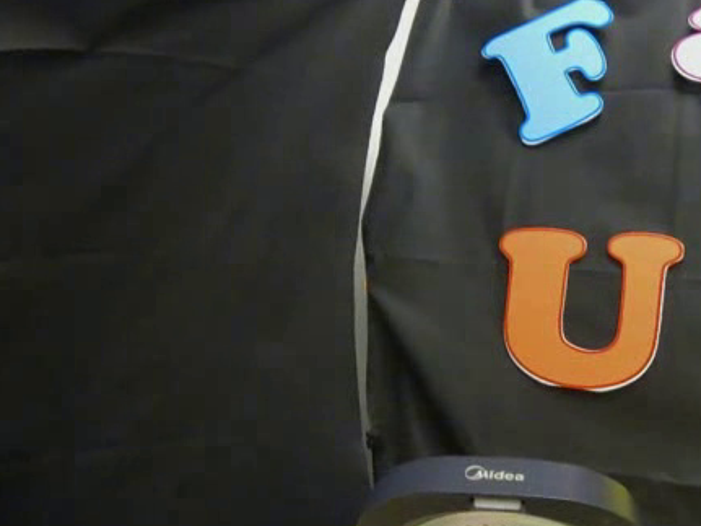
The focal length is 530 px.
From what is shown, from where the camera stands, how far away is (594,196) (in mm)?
806

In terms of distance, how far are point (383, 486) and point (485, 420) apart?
0.613m

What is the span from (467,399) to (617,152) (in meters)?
0.566

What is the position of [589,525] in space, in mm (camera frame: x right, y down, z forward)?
(134, 183, 255)

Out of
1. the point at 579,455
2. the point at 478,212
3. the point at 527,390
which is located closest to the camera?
the point at 579,455

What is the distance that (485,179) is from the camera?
944 mm

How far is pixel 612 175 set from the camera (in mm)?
792

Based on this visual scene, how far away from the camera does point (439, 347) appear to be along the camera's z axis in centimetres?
93.6

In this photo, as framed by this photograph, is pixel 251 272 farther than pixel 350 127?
No

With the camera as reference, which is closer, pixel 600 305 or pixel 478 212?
pixel 600 305

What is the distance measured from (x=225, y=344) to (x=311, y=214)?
0.300 meters

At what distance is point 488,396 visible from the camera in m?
0.868

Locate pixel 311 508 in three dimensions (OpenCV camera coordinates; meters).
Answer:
(-0.120, 0.516, 0.929)

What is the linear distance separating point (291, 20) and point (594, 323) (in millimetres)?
858

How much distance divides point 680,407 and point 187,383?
2.637 feet

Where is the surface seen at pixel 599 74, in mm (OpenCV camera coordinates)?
(402, -413, 829)

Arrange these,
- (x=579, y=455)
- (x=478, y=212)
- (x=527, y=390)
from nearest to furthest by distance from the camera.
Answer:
(x=579, y=455)
(x=527, y=390)
(x=478, y=212)

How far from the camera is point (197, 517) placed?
0.794m

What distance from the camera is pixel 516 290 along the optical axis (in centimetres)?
86.4

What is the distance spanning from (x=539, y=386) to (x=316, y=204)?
0.555 meters

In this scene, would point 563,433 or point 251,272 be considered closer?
point 563,433

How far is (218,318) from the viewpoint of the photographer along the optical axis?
2.826 feet

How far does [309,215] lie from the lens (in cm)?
97.4
